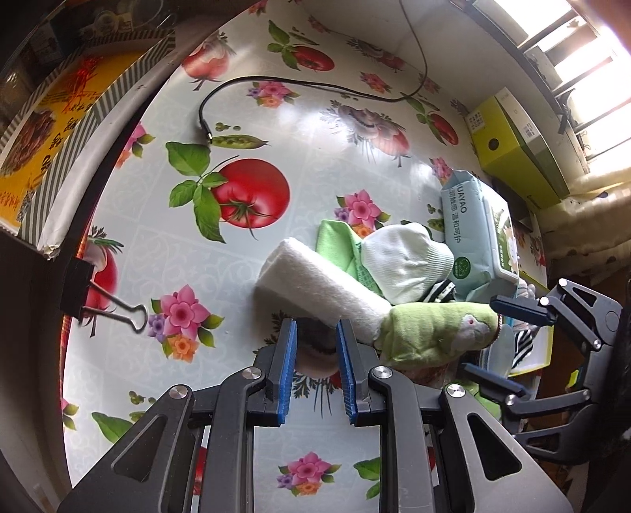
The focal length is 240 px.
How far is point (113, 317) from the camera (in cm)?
14.1
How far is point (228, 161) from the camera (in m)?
0.195
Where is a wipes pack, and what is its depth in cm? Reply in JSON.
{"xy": [478, 227], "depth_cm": 21.2}
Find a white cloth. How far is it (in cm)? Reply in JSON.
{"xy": [402, 259], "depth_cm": 19.0}
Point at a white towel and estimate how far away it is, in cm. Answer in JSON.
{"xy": [294, 271], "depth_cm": 15.9}
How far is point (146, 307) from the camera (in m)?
0.153
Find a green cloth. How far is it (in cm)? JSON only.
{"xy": [419, 335], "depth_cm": 16.3}
